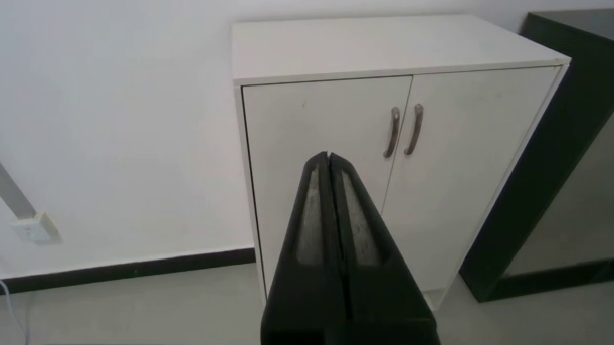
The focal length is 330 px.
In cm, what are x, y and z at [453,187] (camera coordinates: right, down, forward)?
(35.7, 3.7, 78.9)

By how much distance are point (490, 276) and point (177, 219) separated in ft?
3.582

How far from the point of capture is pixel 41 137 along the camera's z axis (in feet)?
2.652

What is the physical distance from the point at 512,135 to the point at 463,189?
0.166 m

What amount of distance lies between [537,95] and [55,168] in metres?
1.178

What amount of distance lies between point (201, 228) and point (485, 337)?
3.414ft

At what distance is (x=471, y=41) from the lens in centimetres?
67.0

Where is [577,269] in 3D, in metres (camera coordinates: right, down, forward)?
(1.035, 0.370, 1.232)

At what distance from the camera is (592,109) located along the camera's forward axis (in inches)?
29.79

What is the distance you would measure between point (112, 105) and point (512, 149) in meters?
0.953

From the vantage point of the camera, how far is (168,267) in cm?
113.5

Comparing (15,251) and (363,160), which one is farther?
(15,251)

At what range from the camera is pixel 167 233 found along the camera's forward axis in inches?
44.10

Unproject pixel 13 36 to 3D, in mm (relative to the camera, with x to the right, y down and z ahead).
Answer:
(-609, -281, 661)

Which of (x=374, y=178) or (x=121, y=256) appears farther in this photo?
(x=121, y=256)

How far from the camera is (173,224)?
109.7 cm

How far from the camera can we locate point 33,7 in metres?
0.639

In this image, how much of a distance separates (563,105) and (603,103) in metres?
0.098

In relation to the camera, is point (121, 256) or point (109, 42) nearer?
point (109, 42)

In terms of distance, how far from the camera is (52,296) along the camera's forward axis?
106.7 cm

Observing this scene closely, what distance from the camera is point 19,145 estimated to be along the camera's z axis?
81.1 centimetres
